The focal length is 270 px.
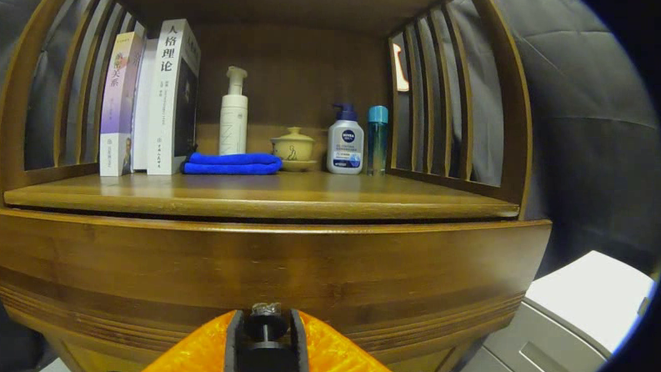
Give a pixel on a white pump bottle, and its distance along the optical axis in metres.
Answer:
(234, 113), 0.379 metres

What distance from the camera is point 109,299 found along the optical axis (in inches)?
4.72

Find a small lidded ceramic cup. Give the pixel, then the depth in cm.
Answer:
(292,145), 41.7 cm

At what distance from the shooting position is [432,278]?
173mm

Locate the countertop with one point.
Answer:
[401, 200]

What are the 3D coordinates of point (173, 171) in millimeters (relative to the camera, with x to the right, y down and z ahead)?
(-199, -25, 309)

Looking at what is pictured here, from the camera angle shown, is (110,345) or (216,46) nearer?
(110,345)

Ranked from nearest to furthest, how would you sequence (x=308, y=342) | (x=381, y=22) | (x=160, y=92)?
(x=308, y=342) → (x=160, y=92) → (x=381, y=22)

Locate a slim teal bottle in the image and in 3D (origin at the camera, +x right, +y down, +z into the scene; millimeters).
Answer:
[378,138], at (84, -95, 462)

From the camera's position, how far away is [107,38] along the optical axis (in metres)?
0.25

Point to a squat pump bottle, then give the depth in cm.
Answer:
(344, 143), 44.4 cm

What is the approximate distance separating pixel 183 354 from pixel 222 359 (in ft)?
0.05

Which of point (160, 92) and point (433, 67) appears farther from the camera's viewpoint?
point (433, 67)

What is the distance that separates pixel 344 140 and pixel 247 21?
1.147ft

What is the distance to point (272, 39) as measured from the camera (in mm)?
469

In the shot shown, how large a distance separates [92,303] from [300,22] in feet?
1.98

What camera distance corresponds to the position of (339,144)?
44.3 cm

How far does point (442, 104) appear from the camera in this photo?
0.37 meters

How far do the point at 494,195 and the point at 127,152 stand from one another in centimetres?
46.0

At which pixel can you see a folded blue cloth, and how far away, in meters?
[232, 163], 0.342 meters

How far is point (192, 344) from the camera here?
8.7cm

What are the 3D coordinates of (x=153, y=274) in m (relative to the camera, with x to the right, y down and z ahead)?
(-0.101, 0.059, 0.127)

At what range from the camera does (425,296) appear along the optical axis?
0.570ft
